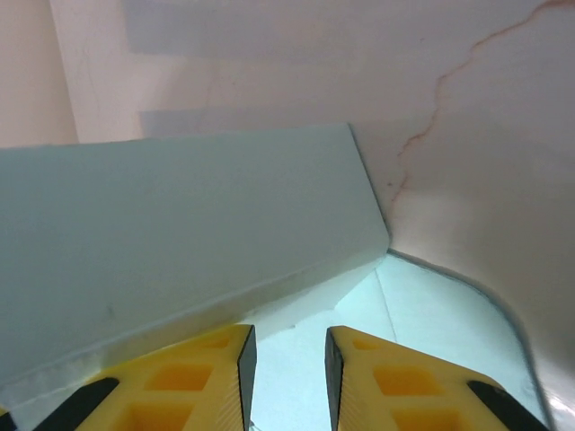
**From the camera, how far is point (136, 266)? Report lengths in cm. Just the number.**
7.1

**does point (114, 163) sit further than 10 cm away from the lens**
no

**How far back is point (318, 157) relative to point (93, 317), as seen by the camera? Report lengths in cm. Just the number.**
3.9

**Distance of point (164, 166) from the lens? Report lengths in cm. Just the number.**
8.0

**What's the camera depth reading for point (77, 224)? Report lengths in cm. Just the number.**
6.8

